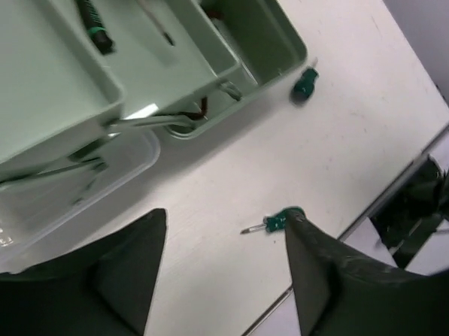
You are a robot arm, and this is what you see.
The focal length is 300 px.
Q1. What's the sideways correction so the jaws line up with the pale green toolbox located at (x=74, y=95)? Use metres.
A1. left by 0.102 m

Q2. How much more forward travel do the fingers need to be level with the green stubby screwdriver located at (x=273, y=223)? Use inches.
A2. around 6.0 in

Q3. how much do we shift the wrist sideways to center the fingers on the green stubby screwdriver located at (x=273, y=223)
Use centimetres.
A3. right by 6.1 cm

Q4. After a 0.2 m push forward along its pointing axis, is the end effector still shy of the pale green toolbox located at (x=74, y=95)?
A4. no

